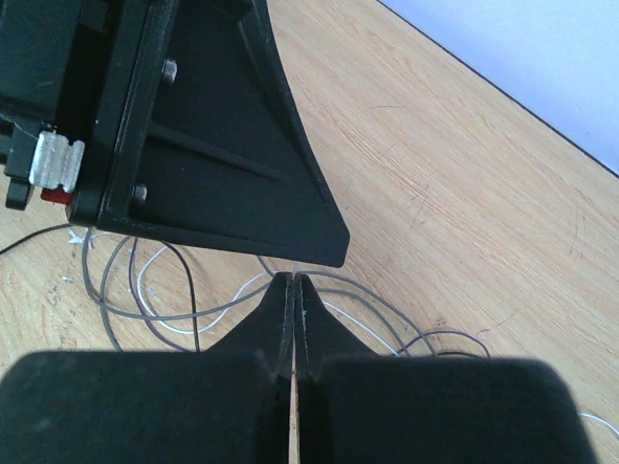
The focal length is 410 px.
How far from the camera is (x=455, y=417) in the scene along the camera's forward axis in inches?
1.22

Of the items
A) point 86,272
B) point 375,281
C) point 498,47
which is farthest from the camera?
point 498,47

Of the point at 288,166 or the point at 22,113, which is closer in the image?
the point at 22,113

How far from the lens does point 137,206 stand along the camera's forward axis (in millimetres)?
100

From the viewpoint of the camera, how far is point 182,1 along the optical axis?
0.330 ft

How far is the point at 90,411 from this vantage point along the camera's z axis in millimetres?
31

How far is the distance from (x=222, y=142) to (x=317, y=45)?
452 mm

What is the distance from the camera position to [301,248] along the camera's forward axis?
13.6 cm

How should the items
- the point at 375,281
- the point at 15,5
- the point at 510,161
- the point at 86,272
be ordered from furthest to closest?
the point at 510,161
the point at 375,281
the point at 86,272
the point at 15,5

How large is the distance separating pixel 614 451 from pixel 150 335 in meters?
0.402

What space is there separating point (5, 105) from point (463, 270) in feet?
1.299

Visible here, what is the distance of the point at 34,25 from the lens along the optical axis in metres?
0.074

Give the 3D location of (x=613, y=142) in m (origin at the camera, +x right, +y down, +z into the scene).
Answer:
(0.409, -0.120, 0.552)

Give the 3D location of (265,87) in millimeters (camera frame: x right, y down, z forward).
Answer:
(-13, -41, 118)

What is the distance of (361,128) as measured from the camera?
18.24 inches

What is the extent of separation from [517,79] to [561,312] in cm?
34.4

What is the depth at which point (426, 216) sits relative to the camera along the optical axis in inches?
16.79

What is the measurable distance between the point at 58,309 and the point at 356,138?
1.069 feet

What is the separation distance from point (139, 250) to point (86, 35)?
269 millimetres

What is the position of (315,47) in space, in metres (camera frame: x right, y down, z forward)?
(0.008, -0.229, 0.510)

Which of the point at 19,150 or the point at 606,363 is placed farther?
the point at 606,363

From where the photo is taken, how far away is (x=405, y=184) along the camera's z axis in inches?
17.32
